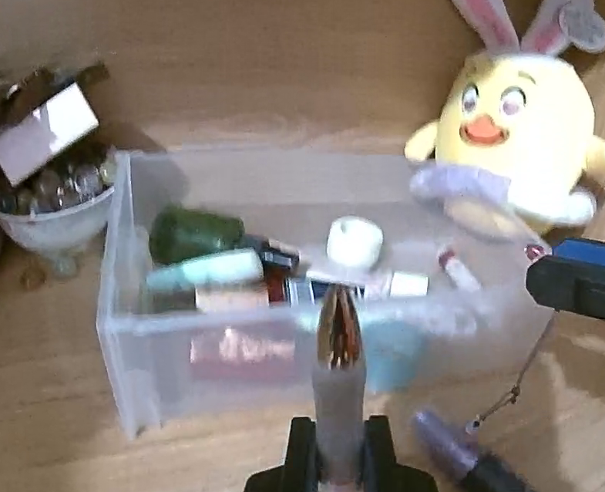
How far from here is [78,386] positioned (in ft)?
0.763

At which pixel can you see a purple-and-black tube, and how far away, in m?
(476, 478), 0.193 m

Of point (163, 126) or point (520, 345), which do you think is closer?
point (520, 345)

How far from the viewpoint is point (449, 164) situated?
0.376 metres

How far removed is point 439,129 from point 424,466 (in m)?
0.321

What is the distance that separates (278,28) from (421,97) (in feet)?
0.554

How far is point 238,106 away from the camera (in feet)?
1.310

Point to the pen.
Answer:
[340,385]

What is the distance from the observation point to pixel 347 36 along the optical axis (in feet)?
1.301

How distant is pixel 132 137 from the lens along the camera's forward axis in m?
0.376

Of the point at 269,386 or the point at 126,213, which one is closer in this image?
the point at 269,386

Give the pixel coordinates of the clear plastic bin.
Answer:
(126, 347)

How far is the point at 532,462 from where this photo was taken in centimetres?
22.3

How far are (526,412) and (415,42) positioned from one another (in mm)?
345

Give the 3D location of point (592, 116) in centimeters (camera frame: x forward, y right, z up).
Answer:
(34.7, 24.7, 12.3)

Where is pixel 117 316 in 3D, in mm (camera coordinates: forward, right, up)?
(174, -73, -26)

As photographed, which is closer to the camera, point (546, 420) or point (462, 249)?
point (546, 420)

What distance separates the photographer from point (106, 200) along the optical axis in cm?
30.1

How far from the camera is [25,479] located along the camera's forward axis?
0.591ft

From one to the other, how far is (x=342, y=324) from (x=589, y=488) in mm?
226
